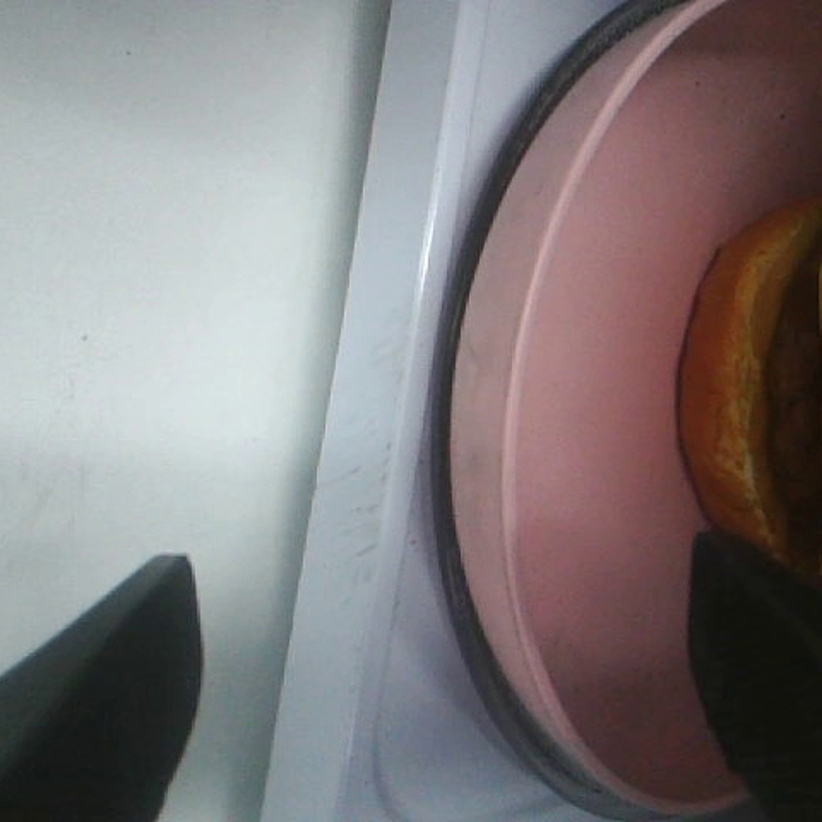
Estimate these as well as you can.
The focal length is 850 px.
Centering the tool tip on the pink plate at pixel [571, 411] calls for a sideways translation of 3.9 cm to the right.
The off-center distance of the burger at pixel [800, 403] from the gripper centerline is 10.1 cm to the right.
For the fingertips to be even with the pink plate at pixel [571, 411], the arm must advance 11.0 cm.
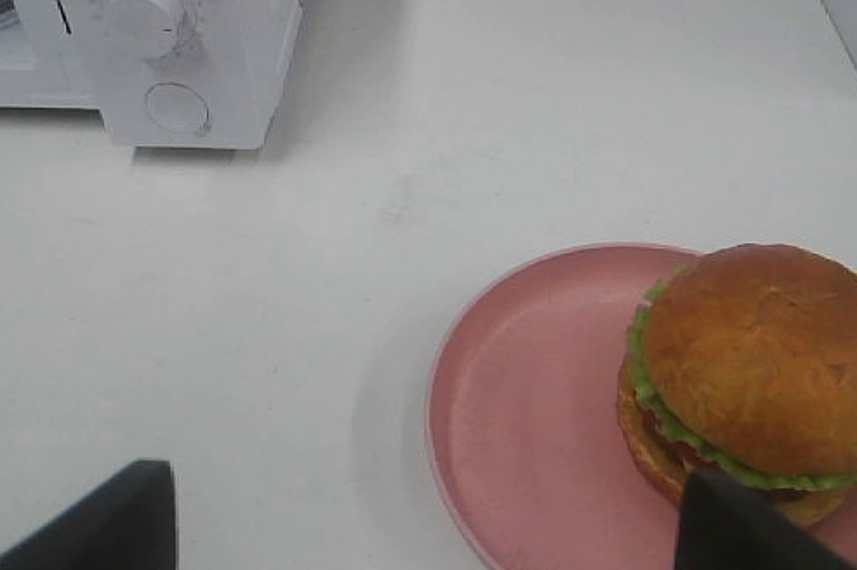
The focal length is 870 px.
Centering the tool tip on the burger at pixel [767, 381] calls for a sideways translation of 12.2 cm to the right.
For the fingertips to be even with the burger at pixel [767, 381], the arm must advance 17.8 cm.
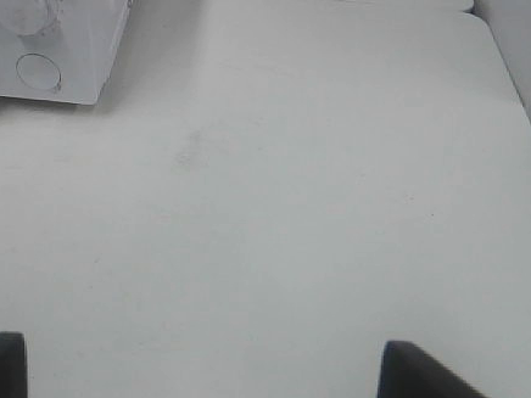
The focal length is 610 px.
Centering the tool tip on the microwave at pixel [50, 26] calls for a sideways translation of 11.3 cm to the left.
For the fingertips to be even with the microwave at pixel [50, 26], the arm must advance 38.8 cm.
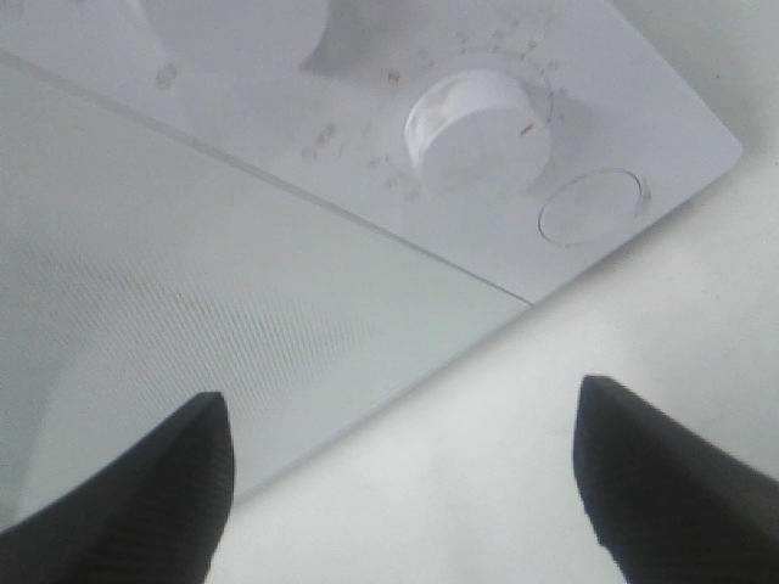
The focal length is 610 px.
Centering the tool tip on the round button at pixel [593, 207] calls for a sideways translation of 6.7 cm to the right.
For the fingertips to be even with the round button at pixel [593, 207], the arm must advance 8.9 cm.
